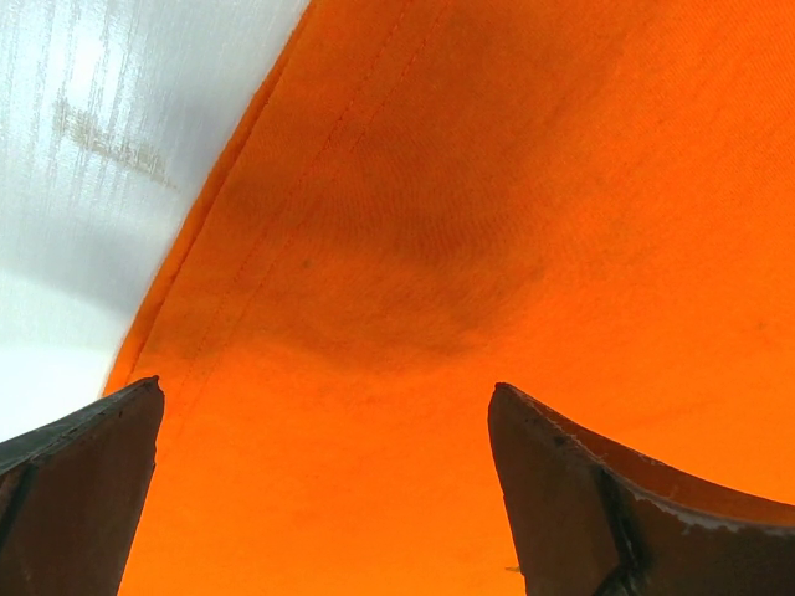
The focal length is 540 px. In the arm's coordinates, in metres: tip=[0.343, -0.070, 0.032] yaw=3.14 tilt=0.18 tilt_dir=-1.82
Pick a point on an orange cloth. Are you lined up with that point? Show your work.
Orange cloth: at (538, 199)
Where the gripper would land: (325, 345)
Error right in the picture ≈ 0.054 m
Error up in the picture ≈ 0.049 m
Picture right, in the arm's axes = (cos(yaw), sin(yaw)) = (cos(3.14), sin(3.14)) = (-1.000, 0.002)
Picture up, in the arm's axes = (-sin(yaw), cos(yaw)) = (-0.002, -1.000)
Move = error right × picture right + error up × picture up = 0.054 × (-1.000, 0.002) + 0.049 × (-0.002, -1.000) = (-0.054, -0.049) m
New position = tip + move = (0.343, -0.070) + (-0.054, -0.049) = (0.289, -0.119) m
Distance to move = √((-0.054)² + (-0.049)²) = 0.073 m
Lined up (within 0.02 m)? 0.073 ≥ 0.02, so no
